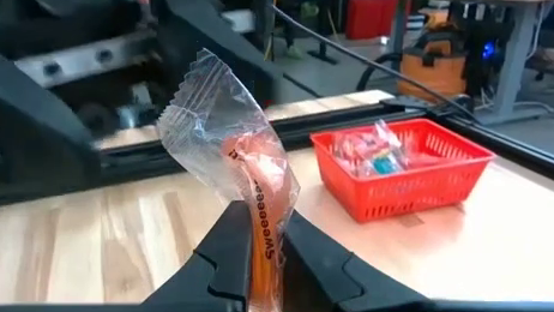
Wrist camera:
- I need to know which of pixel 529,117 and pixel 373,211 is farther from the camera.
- Between pixel 529,117 and pixel 373,211, the more distant from the lens is pixel 529,117.
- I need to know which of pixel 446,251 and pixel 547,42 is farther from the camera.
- Between pixel 446,251 and pixel 547,42, the more distant from the lens is pixel 547,42.
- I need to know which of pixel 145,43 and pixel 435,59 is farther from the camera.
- Between pixel 145,43 and pixel 435,59, the more distant from the lens is pixel 435,59.
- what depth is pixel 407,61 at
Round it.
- The camera sees pixel 407,61 at a depth of 3.0m.
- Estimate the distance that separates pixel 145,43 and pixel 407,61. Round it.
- The straight-line distance between pixel 145,43 and pixel 407,61 is 3.1m.
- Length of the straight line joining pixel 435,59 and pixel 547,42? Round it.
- The real-world distance between pixel 435,59 and pixel 547,42 is approximately 0.7m.
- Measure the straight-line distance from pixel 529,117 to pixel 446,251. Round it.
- The real-world distance between pixel 529,117 and pixel 446,251 is approximately 3.0m.
